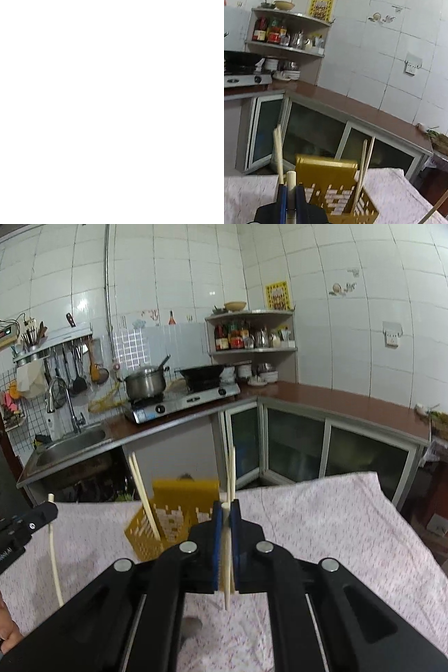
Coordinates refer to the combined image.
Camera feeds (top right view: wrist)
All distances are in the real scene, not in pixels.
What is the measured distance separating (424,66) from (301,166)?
161.2 centimetres

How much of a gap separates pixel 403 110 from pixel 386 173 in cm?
113.5

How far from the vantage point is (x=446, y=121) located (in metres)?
1.545

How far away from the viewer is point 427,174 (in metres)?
1.503

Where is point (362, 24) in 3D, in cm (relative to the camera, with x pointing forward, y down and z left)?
(171.8, -81.9, -28.9)

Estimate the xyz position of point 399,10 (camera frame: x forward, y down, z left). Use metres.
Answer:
(1.567, -0.934, -0.624)

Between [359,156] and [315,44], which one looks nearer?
[359,156]

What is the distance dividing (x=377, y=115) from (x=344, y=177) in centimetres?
126.0

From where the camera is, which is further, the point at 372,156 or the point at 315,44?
the point at 315,44

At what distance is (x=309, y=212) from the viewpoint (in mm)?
84

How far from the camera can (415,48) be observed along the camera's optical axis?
5.180ft

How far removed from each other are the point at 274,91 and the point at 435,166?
1.231m

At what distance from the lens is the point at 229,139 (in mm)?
1142

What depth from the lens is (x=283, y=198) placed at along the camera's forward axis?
95mm

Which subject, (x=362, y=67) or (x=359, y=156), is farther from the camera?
(x=362, y=67)

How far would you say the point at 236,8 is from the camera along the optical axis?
53.56 inches

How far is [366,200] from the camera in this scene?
1.012ft

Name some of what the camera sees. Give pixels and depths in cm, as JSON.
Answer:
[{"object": "yellow perforated utensil holder", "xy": [338, 194], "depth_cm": 32.4}]
